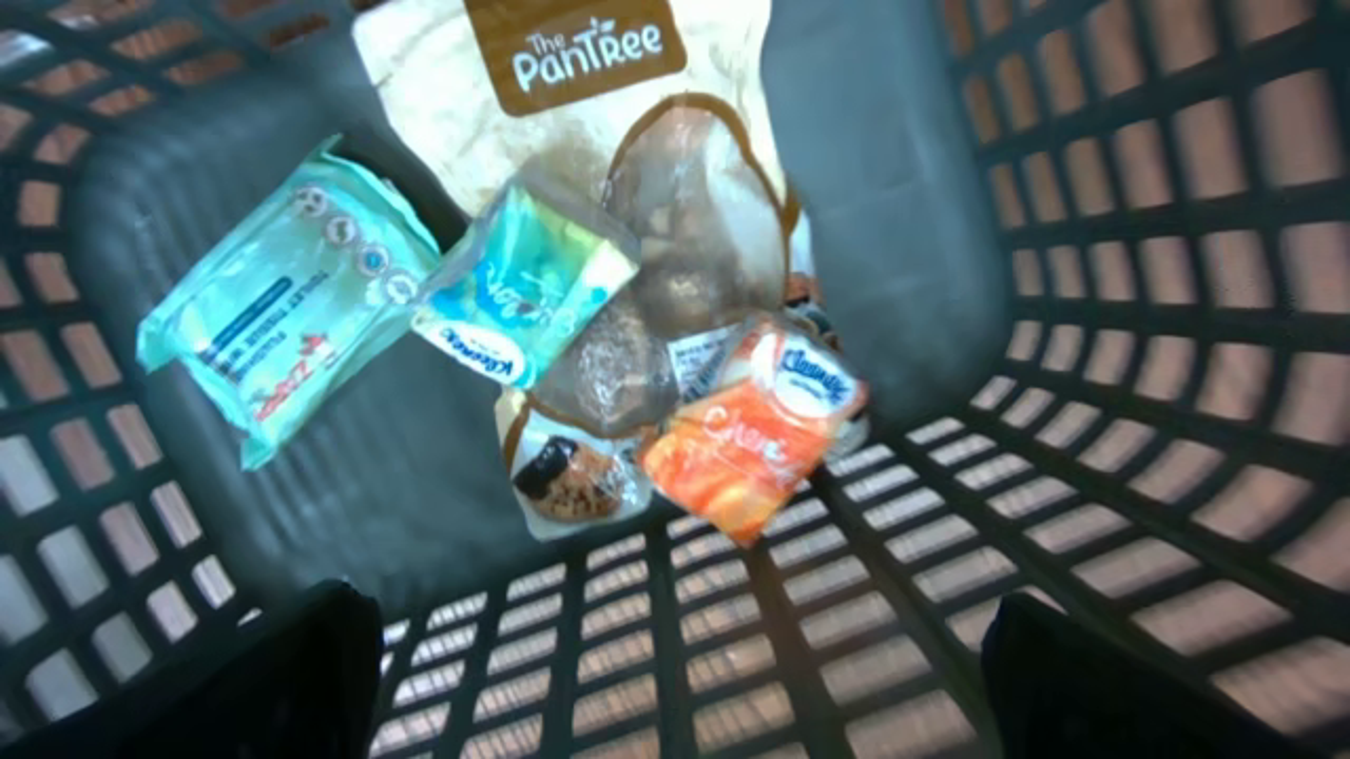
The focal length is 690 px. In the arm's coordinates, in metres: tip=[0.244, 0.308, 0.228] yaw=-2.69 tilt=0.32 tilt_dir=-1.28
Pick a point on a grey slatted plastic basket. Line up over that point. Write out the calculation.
Grey slatted plastic basket: at (1123, 488)
Where the gripper would land: (651, 409)
Error right in the image: about 0.138 m
Error up in the image: about -0.011 m
Image right, in the arm's axes = (cos(yaw), sin(yaw)) = (cos(-2.69), sin(-2.69)) = (-0.900, -0.436)
Image up, in the arm's axes = (-sin(yaw), cos(yaw)) = (0.436, -0.900)
Move = error right * image right + error up * image up = 0.138 * (-0.900, -0.436) + (-0.011) * (0.436, -0.900) = (-0.129, -0.050) m
Target = tip + move = (0.244, 0.308) + (-0.129, -0.050) = (0.115, 0.258) m
Distance to move = sqrt((-0.129)^2 + (-0.050)^2) = 0.138 m
Lined up already (within 0.02 m)? 0.138 >= 0.02, so no
